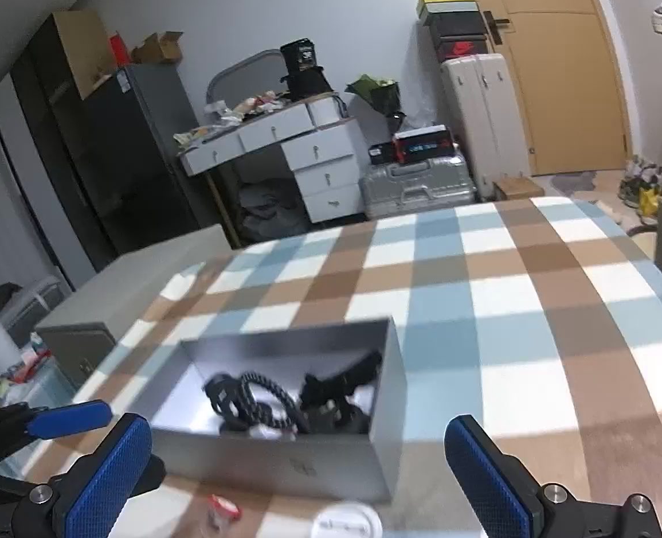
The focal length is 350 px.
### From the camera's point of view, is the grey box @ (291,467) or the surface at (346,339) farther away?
the surface at (346,339)

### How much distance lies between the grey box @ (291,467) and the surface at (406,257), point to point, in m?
0.309 m

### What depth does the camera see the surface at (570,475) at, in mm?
134 mm

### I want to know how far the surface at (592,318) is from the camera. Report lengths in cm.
23.1 cm

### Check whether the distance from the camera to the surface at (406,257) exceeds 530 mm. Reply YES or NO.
NO

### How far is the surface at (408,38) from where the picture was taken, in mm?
1642 mm

